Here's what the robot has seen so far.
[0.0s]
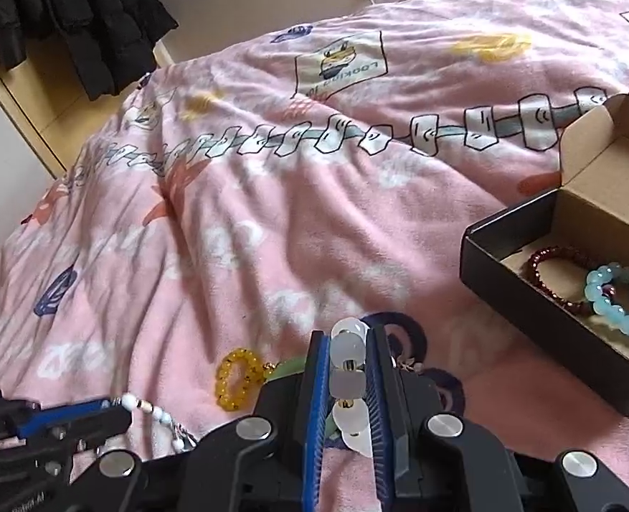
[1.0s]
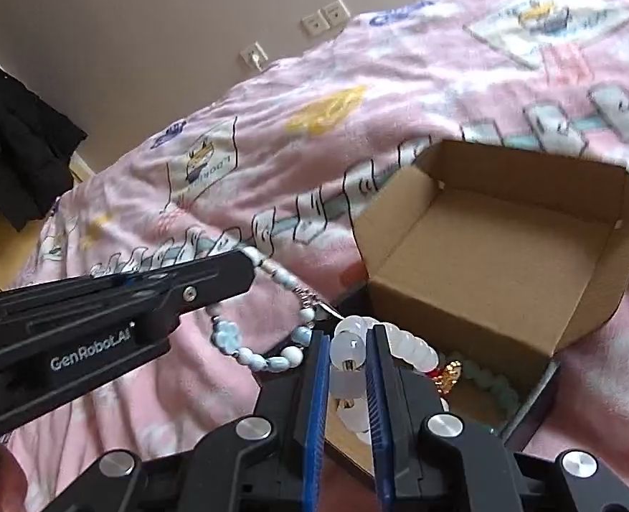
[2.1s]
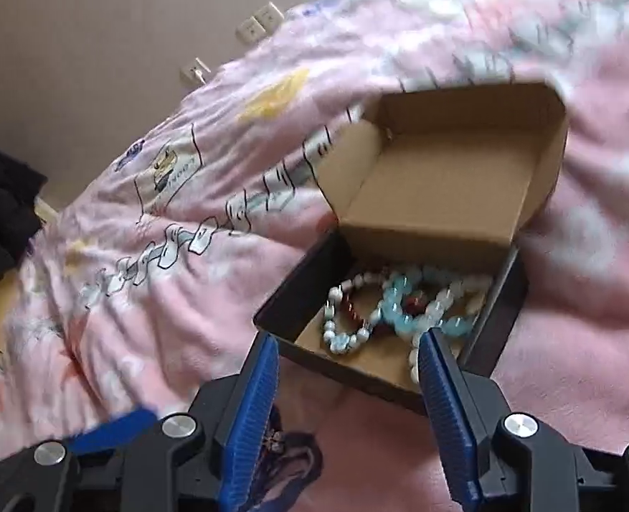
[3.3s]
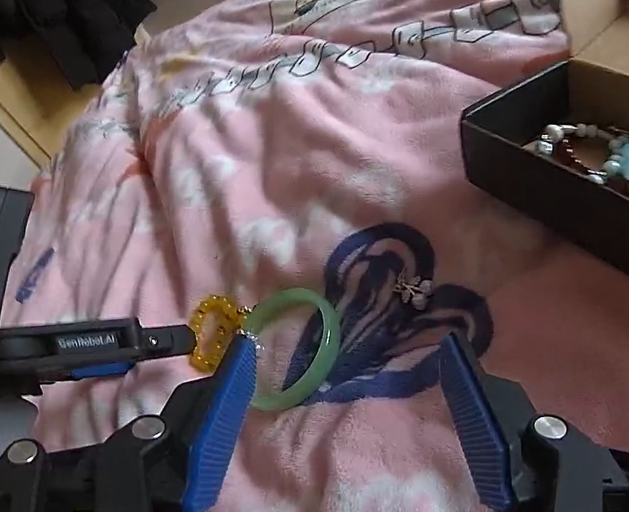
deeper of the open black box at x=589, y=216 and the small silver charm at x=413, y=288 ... the small silver charm
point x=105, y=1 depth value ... 157.6 cm
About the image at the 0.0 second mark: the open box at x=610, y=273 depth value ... 24.2 cm
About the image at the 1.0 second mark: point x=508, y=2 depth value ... 48.1 cm
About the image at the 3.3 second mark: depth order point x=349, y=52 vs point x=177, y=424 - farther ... point x=349, y=52
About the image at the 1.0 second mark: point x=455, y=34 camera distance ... 50.4 cm
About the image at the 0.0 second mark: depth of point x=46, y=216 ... 85.2 cm
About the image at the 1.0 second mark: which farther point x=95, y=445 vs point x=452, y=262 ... point x=95, y=445
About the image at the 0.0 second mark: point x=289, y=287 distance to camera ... 38.0 cm
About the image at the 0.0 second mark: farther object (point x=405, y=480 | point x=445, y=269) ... point x=445, y=269
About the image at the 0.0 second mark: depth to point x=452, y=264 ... 31.9 cm
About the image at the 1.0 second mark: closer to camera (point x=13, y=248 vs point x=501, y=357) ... point x=501, y=357
